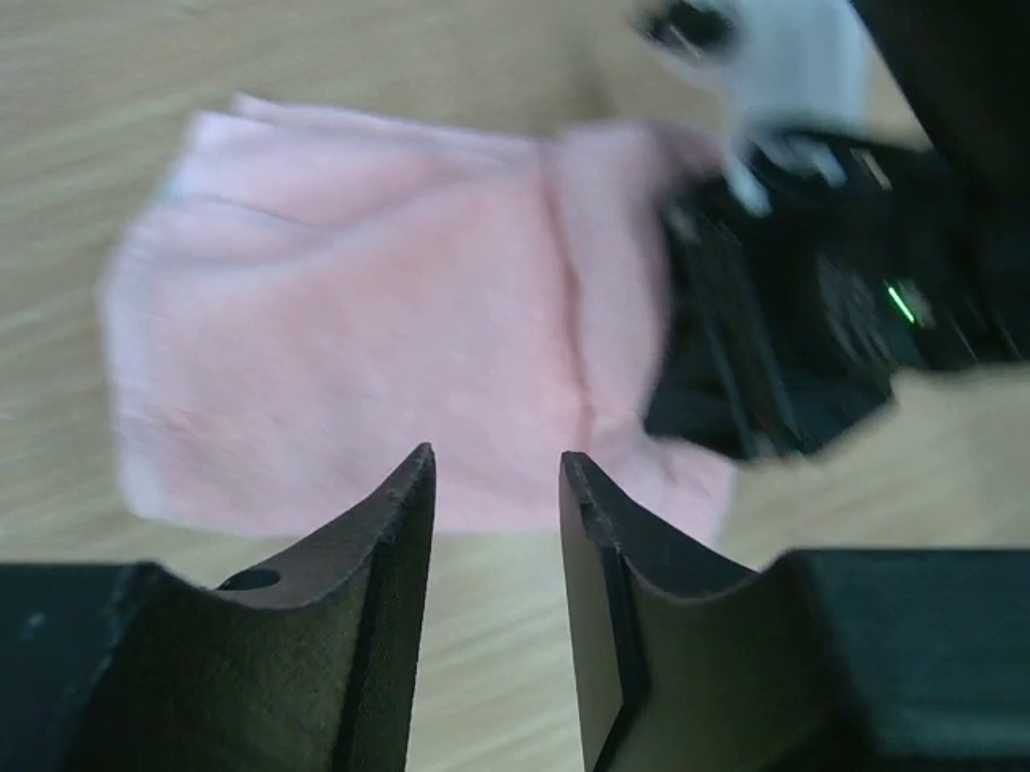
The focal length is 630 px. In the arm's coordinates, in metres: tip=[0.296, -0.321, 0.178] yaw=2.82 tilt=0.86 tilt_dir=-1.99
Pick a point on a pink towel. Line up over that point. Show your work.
Pink towel: pixel (345, 288)
Where the gripper would land: (467, 417)
Offset right in the image: about -0.058 m
Offset up in the image: about 0.062 m
Image right, in the arm's axes = (cos(yaw), sin(yaw)) = (cos(2.82), sin(2.82)) = (-0.949, 0.316)
Image up, in the arm's axes = (-sin(yaw), cos(yaw)) = (-0.316, -0.949)
Move = offset right * image right + offset up * image up = -0.058 * (-0.949, 0.316) + 0.062 * (-0.316, -0.949) = (0.035, -0.077) m
New position = tip + move = (0.296, -0.321) + (0.035, -0.077) = (0.331, -0.398) m
Distance to move = sqrt(0.035^2 + (-0.077)^2) = 0.085 m
Lined up already (within 0.02 m)? 0.085 >= 0.02, so no
